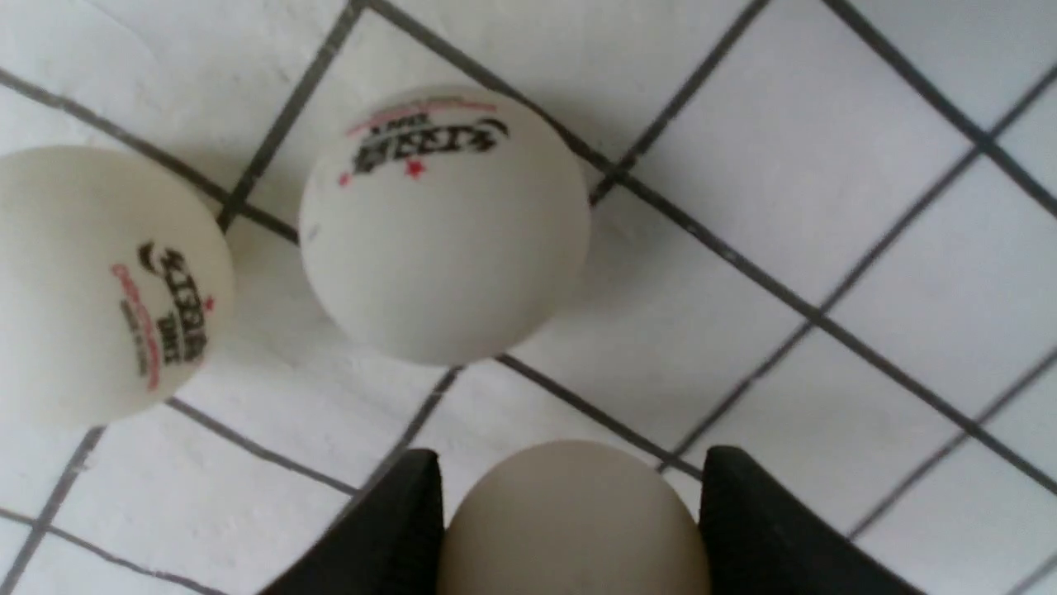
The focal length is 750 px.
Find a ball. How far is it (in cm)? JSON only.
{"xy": [446, 211], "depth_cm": 8.9}
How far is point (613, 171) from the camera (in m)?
0.12
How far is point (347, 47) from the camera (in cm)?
11.1
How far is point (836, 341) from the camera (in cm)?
14.3
